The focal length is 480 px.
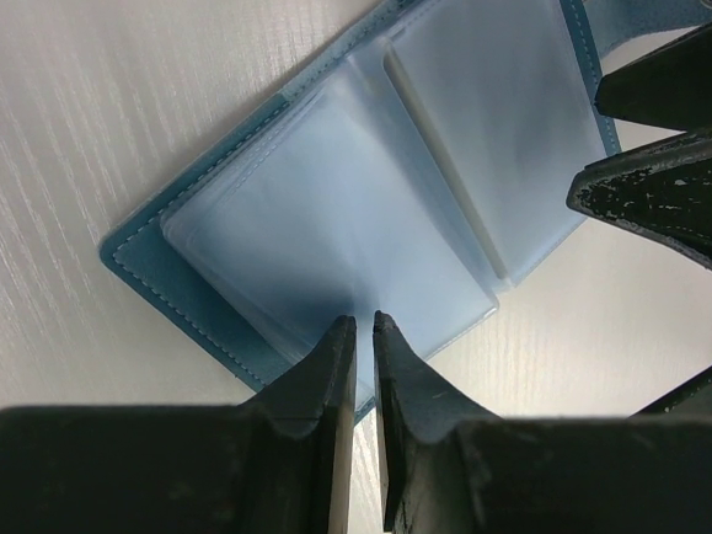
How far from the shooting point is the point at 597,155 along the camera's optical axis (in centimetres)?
16.8

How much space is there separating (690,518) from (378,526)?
0.191 meters

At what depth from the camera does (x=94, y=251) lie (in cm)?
11.5

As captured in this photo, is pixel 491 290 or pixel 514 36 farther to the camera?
pixel 491 290

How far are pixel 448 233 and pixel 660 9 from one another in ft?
0.327

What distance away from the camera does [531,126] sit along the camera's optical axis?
0.151m

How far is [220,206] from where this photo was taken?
120 mm

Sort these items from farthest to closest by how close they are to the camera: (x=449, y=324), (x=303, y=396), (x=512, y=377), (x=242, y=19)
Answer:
(x=512, y=377) > (x=449, y=324) > (x=242, y=19) > (x=303, y=396)

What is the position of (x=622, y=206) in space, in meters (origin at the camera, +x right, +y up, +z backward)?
(0.071, 0.016, -0.126)

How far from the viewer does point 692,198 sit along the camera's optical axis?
4.53 inches

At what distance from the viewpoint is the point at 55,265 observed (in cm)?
11.3

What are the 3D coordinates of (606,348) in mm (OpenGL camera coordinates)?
(123, -40, -232)

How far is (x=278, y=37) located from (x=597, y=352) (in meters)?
0.201

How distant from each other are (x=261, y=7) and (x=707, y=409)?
0.348 metres

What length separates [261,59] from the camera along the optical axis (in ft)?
0.389

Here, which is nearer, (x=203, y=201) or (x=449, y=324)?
(x=203, y=201)

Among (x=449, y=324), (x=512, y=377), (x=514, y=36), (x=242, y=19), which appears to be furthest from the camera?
(x=512, y=377)

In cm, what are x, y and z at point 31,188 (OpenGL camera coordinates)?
(-7.2, 1.7, -10.6)

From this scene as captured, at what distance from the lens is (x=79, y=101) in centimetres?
10.5

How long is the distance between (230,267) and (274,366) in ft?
0.118

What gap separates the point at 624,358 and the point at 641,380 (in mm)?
29

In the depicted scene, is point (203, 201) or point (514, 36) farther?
point (514, 36)

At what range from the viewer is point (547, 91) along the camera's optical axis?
150 millimetres
